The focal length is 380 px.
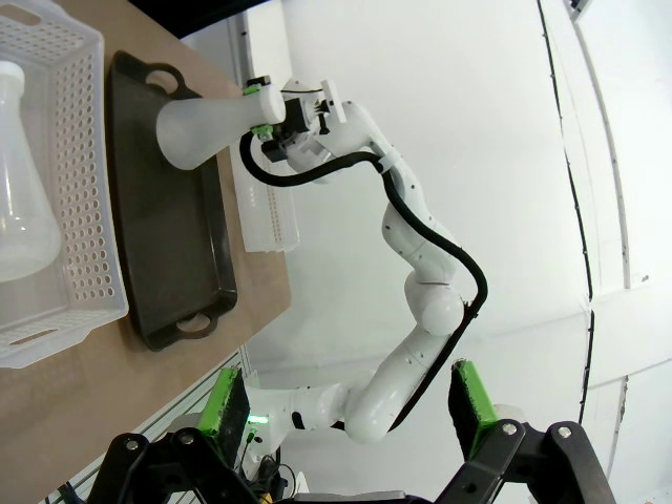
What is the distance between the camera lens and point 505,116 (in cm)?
153.4

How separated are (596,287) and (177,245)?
1900 millimetres

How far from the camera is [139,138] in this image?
0.464m

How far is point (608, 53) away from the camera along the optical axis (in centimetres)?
141.4

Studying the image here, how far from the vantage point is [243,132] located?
49.3 centimetres

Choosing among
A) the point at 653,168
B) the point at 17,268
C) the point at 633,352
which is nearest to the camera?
the point at 17,268

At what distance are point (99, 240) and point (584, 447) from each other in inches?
14.54

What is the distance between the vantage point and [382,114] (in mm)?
1609

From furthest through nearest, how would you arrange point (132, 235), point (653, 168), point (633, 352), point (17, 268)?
point (633, 352), point (653, 168), point (132, 235), point (17, 268)

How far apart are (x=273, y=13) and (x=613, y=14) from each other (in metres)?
1.800

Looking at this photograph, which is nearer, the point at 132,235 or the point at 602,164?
the point at 132,235

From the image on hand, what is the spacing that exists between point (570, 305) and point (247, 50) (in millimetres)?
1781

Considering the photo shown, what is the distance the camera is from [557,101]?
149.1 centimetres

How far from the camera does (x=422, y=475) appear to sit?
188.8 centimetres

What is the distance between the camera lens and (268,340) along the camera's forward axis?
1878mm

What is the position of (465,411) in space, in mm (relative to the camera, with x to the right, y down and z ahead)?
(41, 49, 109)

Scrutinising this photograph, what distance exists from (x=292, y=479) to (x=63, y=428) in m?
1.129

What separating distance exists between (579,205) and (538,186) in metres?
0.245

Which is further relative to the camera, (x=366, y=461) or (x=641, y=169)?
(x=366, y=461)

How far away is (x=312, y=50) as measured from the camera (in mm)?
1559

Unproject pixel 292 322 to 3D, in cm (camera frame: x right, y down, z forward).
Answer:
(-21.5, 32.6, 187.0)

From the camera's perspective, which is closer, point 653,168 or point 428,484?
point 653,168

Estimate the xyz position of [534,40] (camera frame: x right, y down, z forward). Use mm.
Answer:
(962, -1047, 1454)
